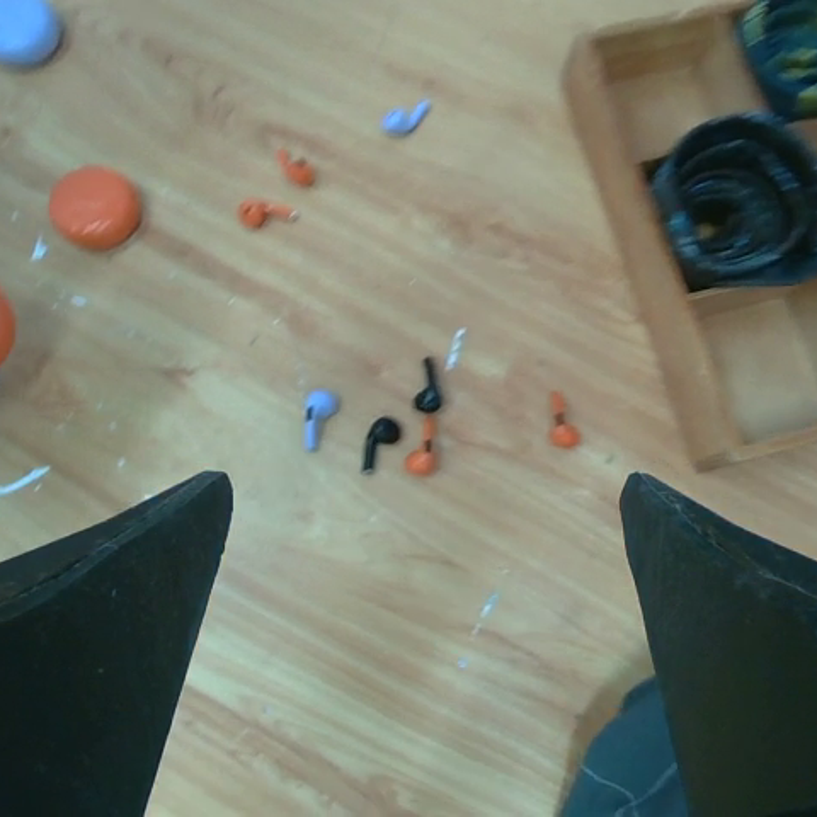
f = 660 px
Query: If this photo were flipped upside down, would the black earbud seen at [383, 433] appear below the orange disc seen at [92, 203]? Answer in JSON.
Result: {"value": "no"}
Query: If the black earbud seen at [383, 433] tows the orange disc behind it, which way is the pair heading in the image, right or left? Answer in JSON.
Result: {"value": "right"}
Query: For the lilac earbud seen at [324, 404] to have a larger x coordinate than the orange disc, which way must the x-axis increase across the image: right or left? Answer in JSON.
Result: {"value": "right"}
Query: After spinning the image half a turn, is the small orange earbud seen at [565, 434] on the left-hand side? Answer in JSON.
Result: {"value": "yes"}
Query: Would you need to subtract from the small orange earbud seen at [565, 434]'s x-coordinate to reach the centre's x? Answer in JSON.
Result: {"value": "yes"}
